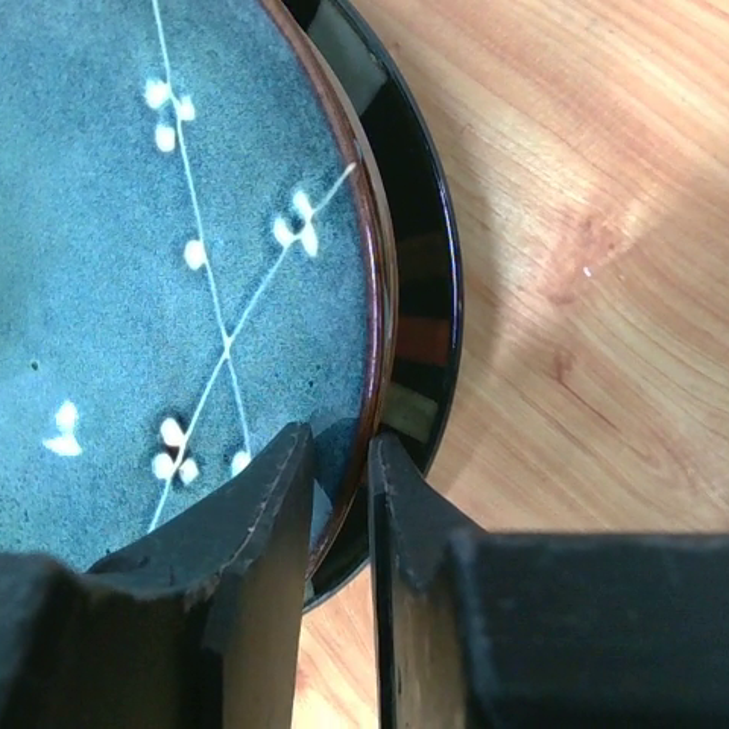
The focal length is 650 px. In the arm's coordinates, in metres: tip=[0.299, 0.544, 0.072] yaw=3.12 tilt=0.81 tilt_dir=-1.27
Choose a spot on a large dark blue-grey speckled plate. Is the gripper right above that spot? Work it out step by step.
Large dark blue-grey speckled plate: at (96, 299)
Going straight down, the gripper lands at: (400, 400)
Error right in the picture ≈ -0.074 m
Error up in the picture ≈ 0.032 m
Picture right, in the arm's axes = (cos(yaw), sin(yaw)) = (cos(3.12), sin(3.12)) = (-1.000, 0.022)
Picture up, in the arm's axes = (-sin(yaw), cos(yaw)) = (-0.022, -1.000)
Move = error right · picture right + error up · picture up = -0.074 · (-1.000, 0.022) + 0.032 · (-0.022, -1.000) = (0.073, -0.034) m
Goal = tip + move = (0.299, 0.544) + (0.073, -0.034) = (0.372, 0.510) m
Distance to move = √(0.073² + (-0.034)²) = 0.081 m
Lined up (within 0.02 m)? 0.081 ≥ 0.02, so no
